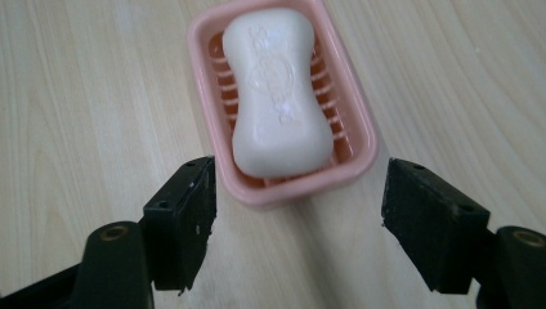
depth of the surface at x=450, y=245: 0.068 meters
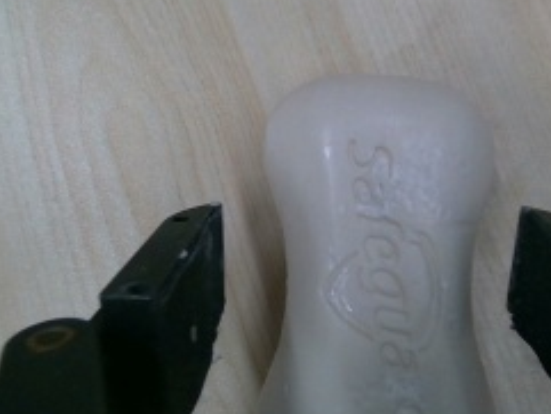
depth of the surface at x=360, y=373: 0.094 meters
